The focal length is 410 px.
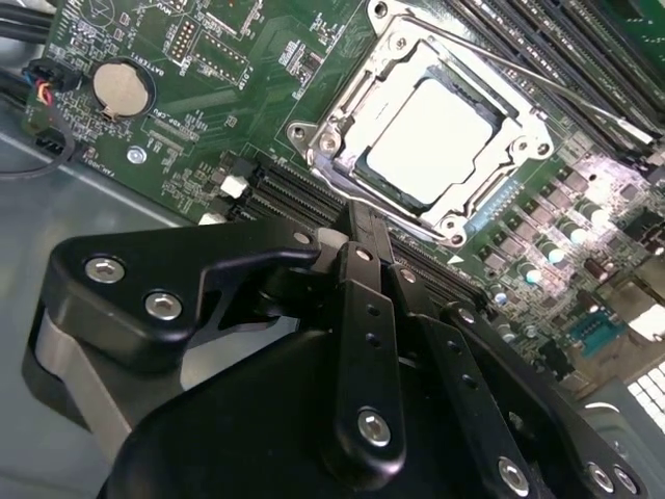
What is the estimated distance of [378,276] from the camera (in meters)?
0.115

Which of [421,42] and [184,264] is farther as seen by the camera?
[421,42]

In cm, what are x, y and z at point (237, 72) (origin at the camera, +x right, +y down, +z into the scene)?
(-3.7, -7.0, 16.3)

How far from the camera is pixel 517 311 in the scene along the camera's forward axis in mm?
237

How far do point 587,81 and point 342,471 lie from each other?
0.600 ft

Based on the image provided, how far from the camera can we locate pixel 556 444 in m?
0.084

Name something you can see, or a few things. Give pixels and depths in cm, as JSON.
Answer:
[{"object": "socket", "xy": [426, 129], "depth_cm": 17.0}]

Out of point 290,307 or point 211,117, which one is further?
point 211,117

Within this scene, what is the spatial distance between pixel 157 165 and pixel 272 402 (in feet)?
0.477

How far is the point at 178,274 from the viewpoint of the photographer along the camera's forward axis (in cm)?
7.9

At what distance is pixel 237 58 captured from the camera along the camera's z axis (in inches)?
6.32

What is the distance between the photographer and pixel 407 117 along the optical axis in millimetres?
168

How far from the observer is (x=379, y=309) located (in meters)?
0.095

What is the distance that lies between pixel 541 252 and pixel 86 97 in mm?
223

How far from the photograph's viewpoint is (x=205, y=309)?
0.092 m

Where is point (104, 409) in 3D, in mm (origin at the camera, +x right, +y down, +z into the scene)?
(-36, 26, 64)

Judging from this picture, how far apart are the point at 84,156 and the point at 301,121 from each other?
96mm

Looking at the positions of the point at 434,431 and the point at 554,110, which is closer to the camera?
the point at 434,431
